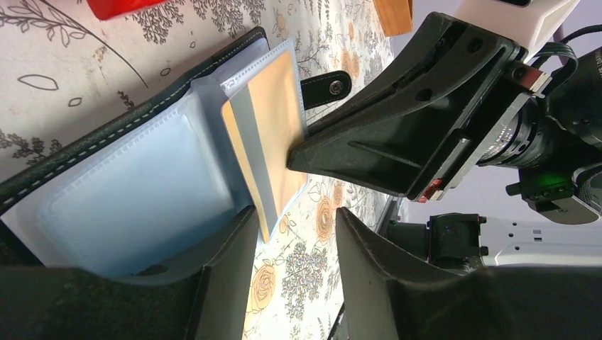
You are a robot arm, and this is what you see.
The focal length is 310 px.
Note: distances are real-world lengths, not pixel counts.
- pixel <229, 129> to pixel <562, 49> straight line: 21 centimeters
- distance camera to pixel <45, 149>: 8 centimeters
- pixel <65, 119> depth estimate: 9 centimeters
- far object pixel <404, 110> vs pixel <527, 149>: pixel <527, 149>
- far object pixel <562, 49> vs pixel <229, 129>: pixel <562, 49>
